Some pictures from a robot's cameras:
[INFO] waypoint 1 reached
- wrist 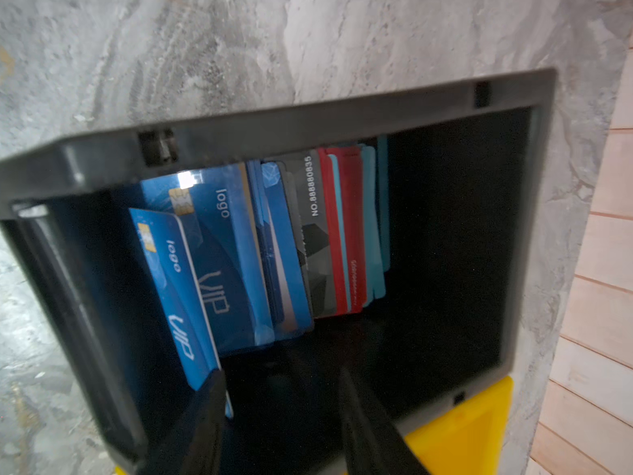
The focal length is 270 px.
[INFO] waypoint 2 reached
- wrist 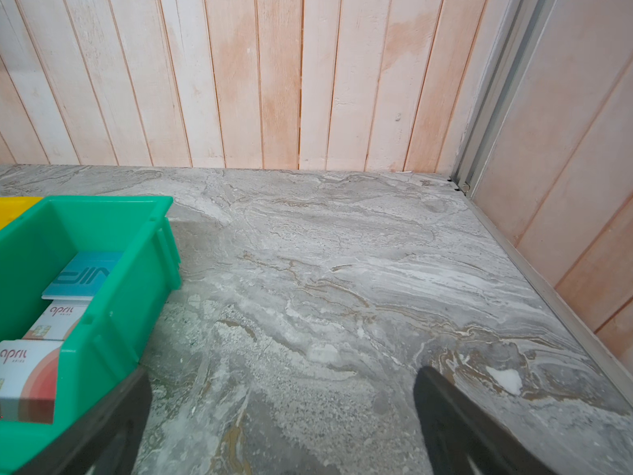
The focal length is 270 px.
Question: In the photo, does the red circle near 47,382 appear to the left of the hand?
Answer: yep

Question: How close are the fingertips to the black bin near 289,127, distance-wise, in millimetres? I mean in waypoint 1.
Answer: 79 mm.

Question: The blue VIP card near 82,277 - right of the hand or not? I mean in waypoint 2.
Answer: nope

